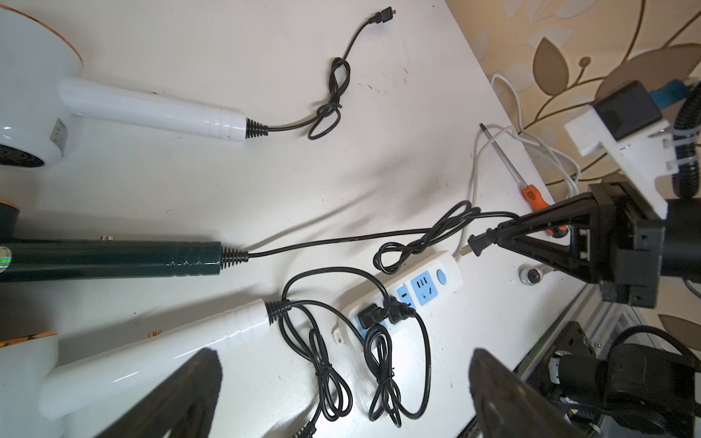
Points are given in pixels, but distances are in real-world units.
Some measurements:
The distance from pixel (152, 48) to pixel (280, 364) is 39.0 cm.
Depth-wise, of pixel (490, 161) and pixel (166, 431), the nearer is pixel (166, 431).
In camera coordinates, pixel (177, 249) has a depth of 24.1 cm.
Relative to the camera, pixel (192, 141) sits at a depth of 30.0 cm.
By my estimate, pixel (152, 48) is 30.9 cm from the camera.
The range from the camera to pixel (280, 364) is 27.9 cm.
